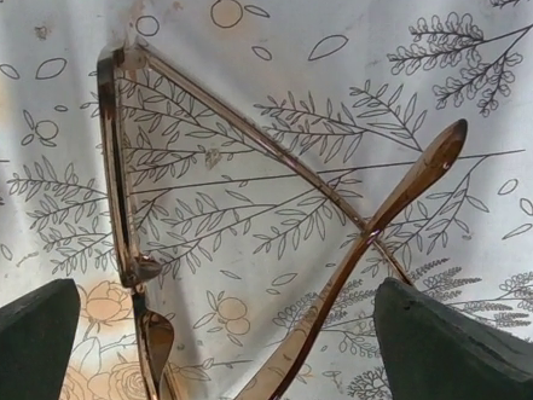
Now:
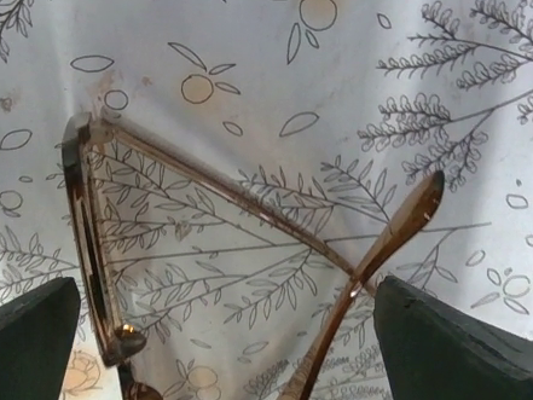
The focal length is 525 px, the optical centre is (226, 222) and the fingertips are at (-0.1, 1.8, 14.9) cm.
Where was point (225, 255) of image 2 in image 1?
[255, 183]
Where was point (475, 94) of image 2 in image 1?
[510, 12]
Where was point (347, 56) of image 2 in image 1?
out of view
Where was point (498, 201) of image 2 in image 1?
[532, 126]
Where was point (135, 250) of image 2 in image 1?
[167, 179]
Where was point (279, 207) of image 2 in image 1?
[307, 135]
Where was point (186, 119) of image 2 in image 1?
[216, 44]
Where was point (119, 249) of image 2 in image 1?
[150, 178]
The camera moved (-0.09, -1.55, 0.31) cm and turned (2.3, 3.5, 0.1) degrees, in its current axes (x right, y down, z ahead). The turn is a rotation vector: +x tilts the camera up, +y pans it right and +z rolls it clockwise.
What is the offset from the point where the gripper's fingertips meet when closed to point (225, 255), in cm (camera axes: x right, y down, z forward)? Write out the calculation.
Match in image 1: (255, 183)
Lens distortion: small
Corrected for the turn = (255, 183) rotated by (-2.3, -3.5, -0.1) degrees = (223, 204)
Disparity in y = 204 - 255 = -51 px
Pixels from centre = 204 - 222 = -18 px
Depth = (focal length · move down - pixels from centre · move ahead) / disparity = (525 · (-1.55) - (-18) · 0.31) / (-51) = (-813.75 - (-5.58)) / (-51) = -808.17 / (-51) = 15.8 cm
Right of the camera = (x - centre x) · depth / focal length = (225 - 226) · 15.8 / 525 = 0.0 cm
Down from the camera = (y - centre y) · depth / focal length = (255 - 222) · 15.8 / 525 = 1.0 cm
Offset = (right, down, depth) - fingertips = (0.0, 1.0, 15.8) - (-0.1, 1.8, 14.9) = (0.1, -0.8, 0.9) cm
Would closing now pinch that exact spot? maybe
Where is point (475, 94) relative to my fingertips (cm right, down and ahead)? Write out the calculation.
Match in image 1: (510, 12)
Lens distortion: small
Corrected for the turn = (510, 12) rotated by (-2.3, -3.5, -0.1) degrees = (466, 41)
Disparity in y = 41 - 94 = -53 px
Pixels from centre = 41 - 222 = -181 px
Depth = (focal length · move down - pixels from centre · move ahead) / disparity = (525 · (-1.55) - (-181) · 0.31) / (-53) = (-813.75 - (-56.11)) / (-53) = -757.64 / (-53) = 14.3 cm
Right of the camera = (x - centre x) · depth / focal length = (475 - 226) · 14.3 / 525 = 6.8 cm
Down from the camera = (y - centre y) · depth / focal length = (94 - 222) · 14.3 / 525 = -3.5 cm
Offset = (right, down, depth) - fingertips = (6.8, -3.5, 14.3) - (-0.1, 1.8, 14.9) = (6.9, -5.3, -0.6) cm
Would closing now pinch that exact spot? no
